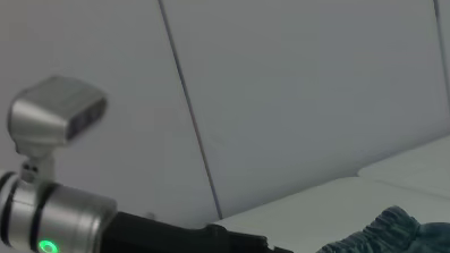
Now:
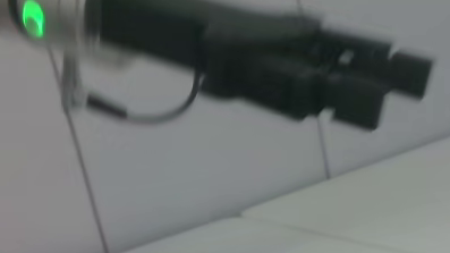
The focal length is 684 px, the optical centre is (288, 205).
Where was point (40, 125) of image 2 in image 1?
[152, 87]
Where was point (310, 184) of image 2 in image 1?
[432, 139]
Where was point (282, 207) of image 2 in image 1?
[402, 165]
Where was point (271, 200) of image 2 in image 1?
[390, 157]
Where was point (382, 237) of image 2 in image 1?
out of view
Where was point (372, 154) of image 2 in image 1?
out of view
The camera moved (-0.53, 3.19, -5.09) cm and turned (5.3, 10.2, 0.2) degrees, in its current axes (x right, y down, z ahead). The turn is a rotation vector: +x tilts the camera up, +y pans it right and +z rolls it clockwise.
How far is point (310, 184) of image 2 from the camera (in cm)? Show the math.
Match in image 1: (432, 139)
Lens distortion: small
With the camera's turn undone = (432, 139) rotated by (-5.3, -10.2, -0.2) degrees = (308, 203)
Parallax in y = 203 - 184 = 19 px
Pixels from centre = 203 - 205 = -2 px
Depth = (focal length * move down - pixels from centre * move ahead) / parallax = (684 * 3.19 - (-2) * (-5.09)) / 19 = (2181.96 - 10.18) / 19 = 2171.78 / 19 = 114.3 cm
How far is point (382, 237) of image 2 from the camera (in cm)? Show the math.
Match in image 1: out of view, so can't triangulate
Depth by eye ~ 80.4 cm
